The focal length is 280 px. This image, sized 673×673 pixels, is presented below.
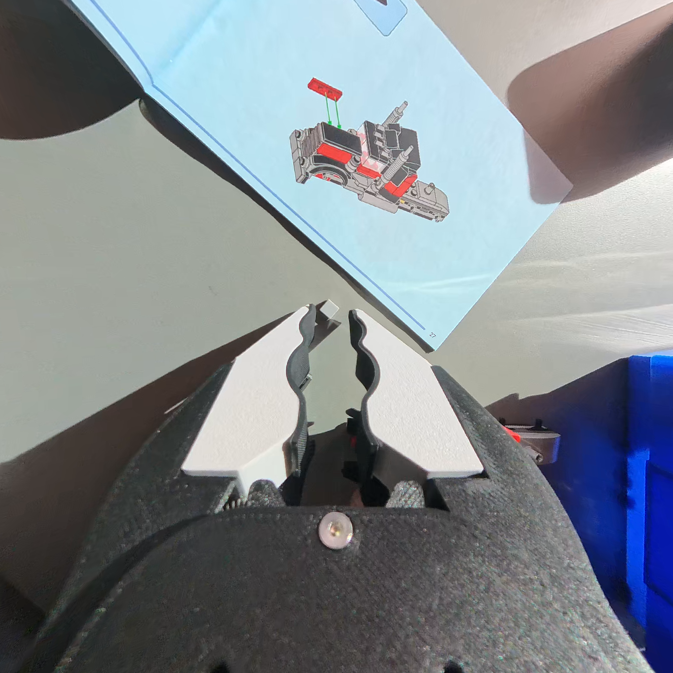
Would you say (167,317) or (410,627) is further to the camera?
(167,317)

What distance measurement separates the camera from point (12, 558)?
0.15 metres

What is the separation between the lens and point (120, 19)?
0.356 ft

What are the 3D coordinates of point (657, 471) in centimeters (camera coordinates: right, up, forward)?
(17.8, -7.5, 15.7)

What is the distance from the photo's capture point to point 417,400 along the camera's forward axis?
83 millimetres

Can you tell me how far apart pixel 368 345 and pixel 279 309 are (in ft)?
0.22

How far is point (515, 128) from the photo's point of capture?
158mm

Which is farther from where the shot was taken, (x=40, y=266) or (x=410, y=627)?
(x=40, y=266)

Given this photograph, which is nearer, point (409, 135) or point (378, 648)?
point (378, 648)

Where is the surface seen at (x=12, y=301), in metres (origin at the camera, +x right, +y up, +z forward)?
(-0.158, 0.017, 0.138)

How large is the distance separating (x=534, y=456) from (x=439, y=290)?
0.11m

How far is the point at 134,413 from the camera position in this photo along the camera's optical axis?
151mm

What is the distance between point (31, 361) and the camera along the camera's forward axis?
0.14 metres

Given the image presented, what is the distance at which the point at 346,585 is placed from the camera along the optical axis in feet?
0.14

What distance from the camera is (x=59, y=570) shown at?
0.15 metres

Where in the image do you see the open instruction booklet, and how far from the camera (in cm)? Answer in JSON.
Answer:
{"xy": [327, 153], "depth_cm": 14.7}

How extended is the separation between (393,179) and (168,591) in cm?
17.5

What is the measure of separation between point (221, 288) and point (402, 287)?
99 mm
